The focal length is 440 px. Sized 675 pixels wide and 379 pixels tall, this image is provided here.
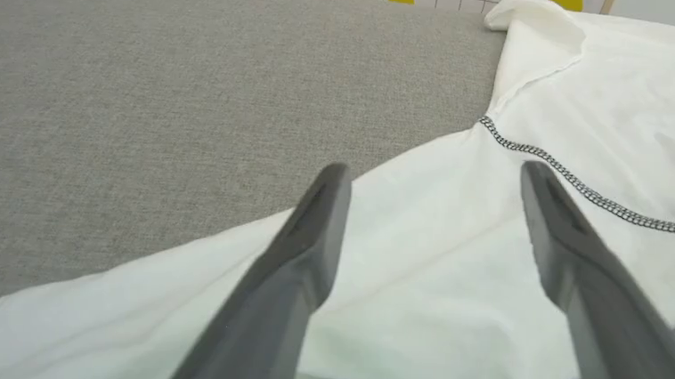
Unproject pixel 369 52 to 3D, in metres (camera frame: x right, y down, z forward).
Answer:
(0.021, -0.094, 0.294)

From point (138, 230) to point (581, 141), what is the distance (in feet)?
0.74

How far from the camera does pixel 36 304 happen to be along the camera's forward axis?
6.73 inches

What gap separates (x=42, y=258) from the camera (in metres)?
0.19

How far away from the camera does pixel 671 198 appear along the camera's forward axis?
201 mm

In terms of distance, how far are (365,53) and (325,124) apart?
0.09m

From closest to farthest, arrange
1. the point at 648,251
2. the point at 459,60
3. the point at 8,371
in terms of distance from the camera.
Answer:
the point at 8,371
the point at 648,251
the point at 459,60

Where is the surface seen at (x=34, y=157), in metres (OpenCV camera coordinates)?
(-0.136, -0.016, 0.222)

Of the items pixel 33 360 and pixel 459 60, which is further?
pixel 459 60

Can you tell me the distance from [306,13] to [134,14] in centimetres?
11.8

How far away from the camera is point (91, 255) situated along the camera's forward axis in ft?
0.61

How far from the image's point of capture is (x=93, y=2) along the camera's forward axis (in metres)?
0.34

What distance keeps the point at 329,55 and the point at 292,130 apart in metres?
0.08

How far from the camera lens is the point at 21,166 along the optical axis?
217 millimetres

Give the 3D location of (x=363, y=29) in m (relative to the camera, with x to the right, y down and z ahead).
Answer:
(0.019, -0.122, 0.324)

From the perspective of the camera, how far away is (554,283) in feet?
0.26

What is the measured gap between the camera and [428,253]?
0.18m

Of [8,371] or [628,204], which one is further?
[628,204]

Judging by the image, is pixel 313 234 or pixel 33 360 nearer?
pixel 313 234

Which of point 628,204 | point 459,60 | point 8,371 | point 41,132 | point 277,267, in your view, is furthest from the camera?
point 459,60

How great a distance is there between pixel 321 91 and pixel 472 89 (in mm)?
96

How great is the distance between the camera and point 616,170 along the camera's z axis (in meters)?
0.21

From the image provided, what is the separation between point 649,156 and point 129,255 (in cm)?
26.5
